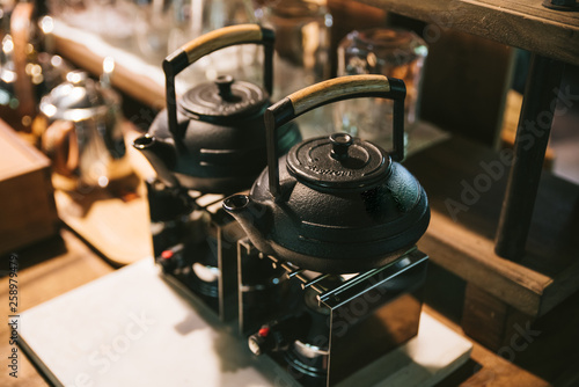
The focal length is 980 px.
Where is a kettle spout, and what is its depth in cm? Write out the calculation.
Pixel: (249, 218)
Opposite edges: (233, 195), (269, 249)
Size in pixels = sqrt((269 - 233)^2 + (249 - 195)^2) = 65 px
Real size ≈ 5.9 cm
Depth = focal length * real size / size in pixels = 980 * 5.9 / 65 = 89.0 cm
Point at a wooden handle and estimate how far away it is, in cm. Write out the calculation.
Pixel: (331, 96)
Opposite edges: (266, 132), (405, 88)
Size in pixels = sqrt((405 - 266)^2 + (132 - 88)^2) = 146 px
Real size ≈ 13.0 cm
Depth = focal length * real size / size in pixels = 980 * 13.0 / 146 = 87.3 cm
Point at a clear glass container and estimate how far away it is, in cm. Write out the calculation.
Pixel: (386, 63)
Opposite edges: (368, 139), (390, 28)
Size in pixels = sqrt((390 - 368)^2 + (139 - 28)^2) = 113 px
Real size ≈ 14.5 cm
Depth = focal length * real size / size in pixels = 980 * 14.5 / 113 = 125.8 cm
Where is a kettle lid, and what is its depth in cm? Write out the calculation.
Pixel: (338, 162)
Opposite edges: (287, 160), (390, 163)
Size in pixels = sqrt((390 - 287)^2 + (163 - 160)^2) = 103 px
Real size ≈ 9.3 cm
Depth = focal length * real size / size in pixels = 980 * 9.3 / 103 = 88.5 cm
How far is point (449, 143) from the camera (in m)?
1.257
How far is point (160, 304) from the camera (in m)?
1.115
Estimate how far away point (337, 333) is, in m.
0.922
